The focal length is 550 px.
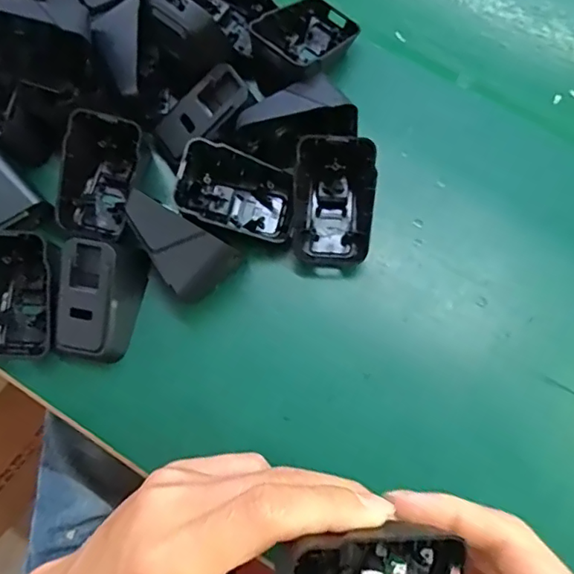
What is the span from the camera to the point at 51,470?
0.429 m

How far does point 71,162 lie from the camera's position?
0.315m

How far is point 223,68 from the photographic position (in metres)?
0.313

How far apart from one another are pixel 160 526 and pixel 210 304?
149 mm

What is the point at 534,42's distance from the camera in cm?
36.5

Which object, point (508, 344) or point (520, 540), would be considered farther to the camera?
point (508, 344)

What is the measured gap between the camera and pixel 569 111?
35.5cm

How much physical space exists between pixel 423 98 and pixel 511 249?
0.370 feet

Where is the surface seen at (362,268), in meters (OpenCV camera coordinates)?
(0.044, -0.011, 0.326)

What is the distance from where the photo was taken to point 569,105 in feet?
1.167

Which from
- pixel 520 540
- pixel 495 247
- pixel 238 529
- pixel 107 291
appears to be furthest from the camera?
pixel 495 247

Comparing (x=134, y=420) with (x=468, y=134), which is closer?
(x=134, y=420)

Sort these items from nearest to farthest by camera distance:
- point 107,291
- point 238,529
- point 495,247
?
point 238,529
point 107,291
point 495,247

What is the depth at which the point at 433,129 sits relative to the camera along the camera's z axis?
346mm

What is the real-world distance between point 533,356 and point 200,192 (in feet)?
0.691

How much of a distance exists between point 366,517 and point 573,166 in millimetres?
261

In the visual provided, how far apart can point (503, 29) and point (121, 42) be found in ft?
0.809

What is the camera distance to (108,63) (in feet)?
1.038

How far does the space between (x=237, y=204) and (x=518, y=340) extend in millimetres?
181

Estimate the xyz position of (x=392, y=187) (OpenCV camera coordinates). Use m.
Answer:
(0.063, -0.060, 0.332)

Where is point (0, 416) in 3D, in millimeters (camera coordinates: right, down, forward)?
(-346, 156, 668)

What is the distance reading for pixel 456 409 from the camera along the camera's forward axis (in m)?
0.309

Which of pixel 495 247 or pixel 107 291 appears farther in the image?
pixel 495 247
